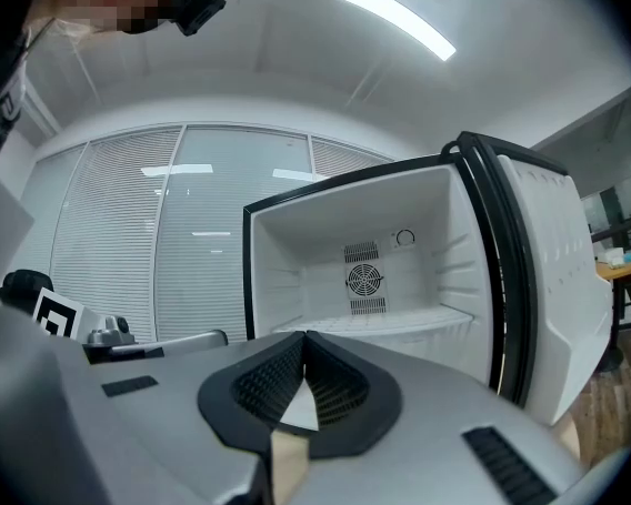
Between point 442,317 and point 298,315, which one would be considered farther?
point 298,315

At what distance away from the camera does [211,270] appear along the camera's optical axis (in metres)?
0.90

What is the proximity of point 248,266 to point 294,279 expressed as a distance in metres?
0.16

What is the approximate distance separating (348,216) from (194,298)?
38.11 inches

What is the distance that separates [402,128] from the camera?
2055 mm

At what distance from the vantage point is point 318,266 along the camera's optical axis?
47.7cm

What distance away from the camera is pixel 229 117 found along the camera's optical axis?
3.804 ft

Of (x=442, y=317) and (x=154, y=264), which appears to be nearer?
(x=442, y=317)

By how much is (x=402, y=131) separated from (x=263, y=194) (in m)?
2.43

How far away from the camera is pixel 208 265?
2.954ft

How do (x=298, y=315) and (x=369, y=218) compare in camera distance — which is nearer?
(x=369, y=218)

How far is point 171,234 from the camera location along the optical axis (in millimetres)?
846

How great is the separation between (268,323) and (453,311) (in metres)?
0.35

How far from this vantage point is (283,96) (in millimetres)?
1452

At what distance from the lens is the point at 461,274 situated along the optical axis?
23.2 cm

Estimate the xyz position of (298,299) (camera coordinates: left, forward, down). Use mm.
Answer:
(46, 442, 126)

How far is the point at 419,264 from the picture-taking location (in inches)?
15.21

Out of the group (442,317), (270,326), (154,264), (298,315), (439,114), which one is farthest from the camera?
(439,114)

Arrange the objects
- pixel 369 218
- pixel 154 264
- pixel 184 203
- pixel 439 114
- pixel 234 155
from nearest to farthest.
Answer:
pixel 369 218 → pixel 154 264 → pixel 184 203 → pixel 234 155 → pixel 439 114

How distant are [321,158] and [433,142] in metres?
2.38

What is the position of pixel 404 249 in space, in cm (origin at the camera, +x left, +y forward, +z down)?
(-22.9, 40.4, -0.8)

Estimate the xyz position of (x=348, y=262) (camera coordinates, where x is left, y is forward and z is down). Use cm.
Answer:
(-8.9, 45.0, 2.7)

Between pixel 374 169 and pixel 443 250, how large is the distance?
0.685 feet
